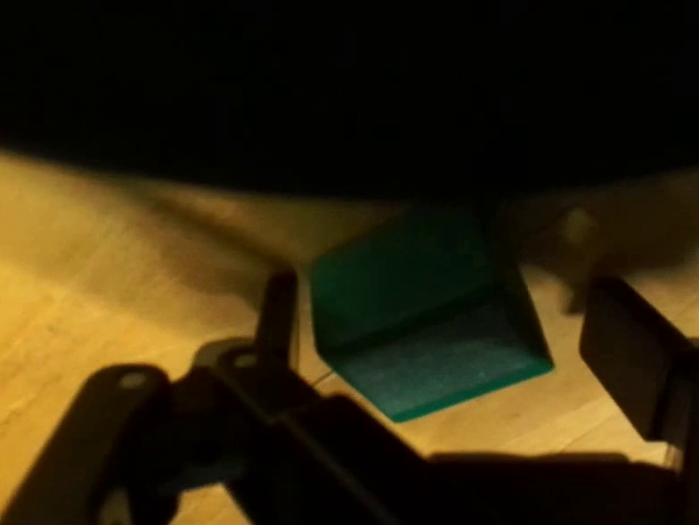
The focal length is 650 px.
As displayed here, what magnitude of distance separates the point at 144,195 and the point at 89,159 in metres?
0.014

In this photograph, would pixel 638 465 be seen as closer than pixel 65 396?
Yes

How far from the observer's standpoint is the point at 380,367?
0.137 meters

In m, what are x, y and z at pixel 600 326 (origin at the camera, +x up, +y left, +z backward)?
(-0.016, -0.062, -0.162)

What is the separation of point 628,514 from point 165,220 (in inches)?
4.07

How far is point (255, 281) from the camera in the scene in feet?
0.515

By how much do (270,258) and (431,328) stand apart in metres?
0.043

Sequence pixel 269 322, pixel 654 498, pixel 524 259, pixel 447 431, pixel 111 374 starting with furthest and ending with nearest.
pixel 447 431 > pixel 524 259 > pixel 269 322 > pixel 111 374 > pixel 654 498

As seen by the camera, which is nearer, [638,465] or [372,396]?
[638,465]

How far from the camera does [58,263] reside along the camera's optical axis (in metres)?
0.147

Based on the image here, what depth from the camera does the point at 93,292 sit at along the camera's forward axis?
155 millimetres

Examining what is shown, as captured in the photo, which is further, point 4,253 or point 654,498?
point 4,253

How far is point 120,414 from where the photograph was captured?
100 millimetres

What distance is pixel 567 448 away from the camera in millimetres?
230

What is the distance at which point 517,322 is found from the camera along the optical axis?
0.433 feet

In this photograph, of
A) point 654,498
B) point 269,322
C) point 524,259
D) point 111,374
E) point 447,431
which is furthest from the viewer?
point 447,431

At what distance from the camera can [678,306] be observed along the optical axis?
0.586 ft

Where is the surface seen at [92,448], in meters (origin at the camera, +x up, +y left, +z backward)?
(-0.027, 0.037, -0.092)

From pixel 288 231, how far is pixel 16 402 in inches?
3.92

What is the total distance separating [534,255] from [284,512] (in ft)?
0.297

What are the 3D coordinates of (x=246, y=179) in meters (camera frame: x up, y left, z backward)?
(0.017, 0.021, -0.132)

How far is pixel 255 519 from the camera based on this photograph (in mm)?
110

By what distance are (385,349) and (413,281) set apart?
0.050ft
